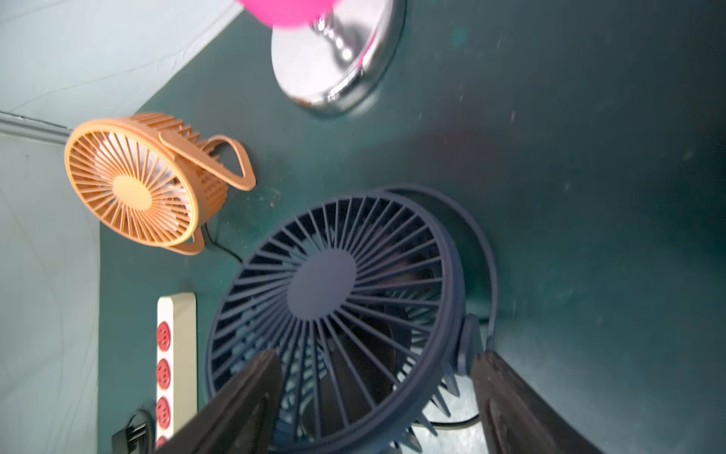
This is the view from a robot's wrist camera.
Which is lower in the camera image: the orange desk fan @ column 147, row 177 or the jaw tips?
the jaw tips

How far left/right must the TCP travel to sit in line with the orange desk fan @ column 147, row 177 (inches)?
8.9 in left

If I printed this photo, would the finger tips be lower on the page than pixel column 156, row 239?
yes

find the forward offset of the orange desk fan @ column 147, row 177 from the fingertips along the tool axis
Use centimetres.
about 18.0 cm

